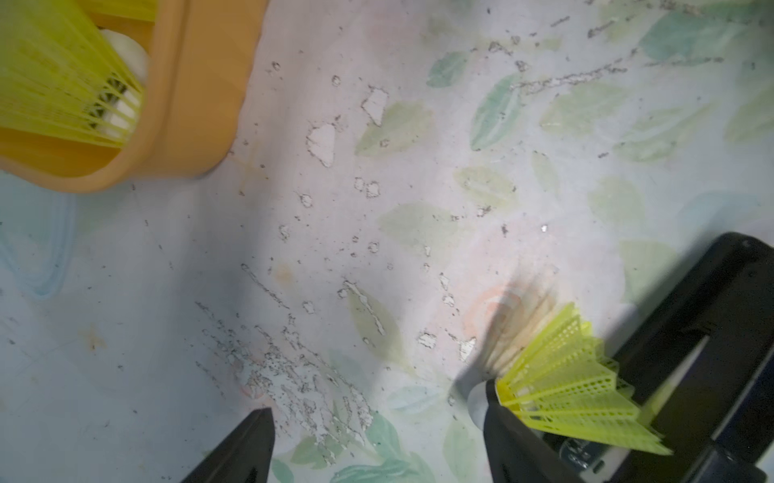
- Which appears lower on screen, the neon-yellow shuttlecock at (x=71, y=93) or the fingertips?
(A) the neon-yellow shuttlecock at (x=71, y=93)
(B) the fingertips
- (B) the fingertips
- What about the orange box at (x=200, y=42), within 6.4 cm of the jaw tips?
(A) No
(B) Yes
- (A) No
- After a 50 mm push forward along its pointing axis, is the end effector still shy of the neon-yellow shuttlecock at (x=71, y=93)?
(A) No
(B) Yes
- (B) Yes
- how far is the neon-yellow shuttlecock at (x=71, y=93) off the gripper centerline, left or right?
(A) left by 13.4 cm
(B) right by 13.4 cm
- (A) left by 13.4 cm
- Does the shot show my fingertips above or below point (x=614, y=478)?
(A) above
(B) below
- (A) above
